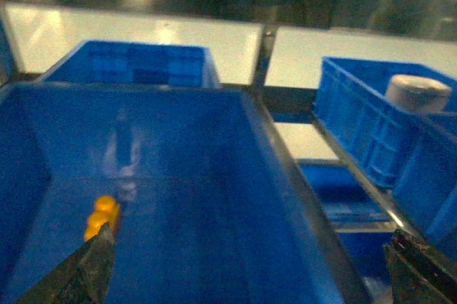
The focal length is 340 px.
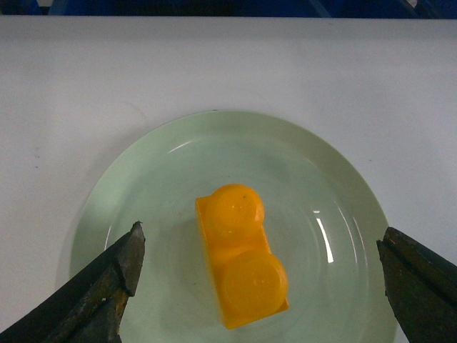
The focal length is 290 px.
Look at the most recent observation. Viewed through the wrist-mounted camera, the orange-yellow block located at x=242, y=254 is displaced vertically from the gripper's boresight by 22mm down.
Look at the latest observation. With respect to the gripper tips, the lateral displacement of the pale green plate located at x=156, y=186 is 57mm left.
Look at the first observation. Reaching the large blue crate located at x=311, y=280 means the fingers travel 64mm right, 134mm down and 105mm forward.
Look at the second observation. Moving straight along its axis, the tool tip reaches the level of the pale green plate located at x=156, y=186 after 81mm.
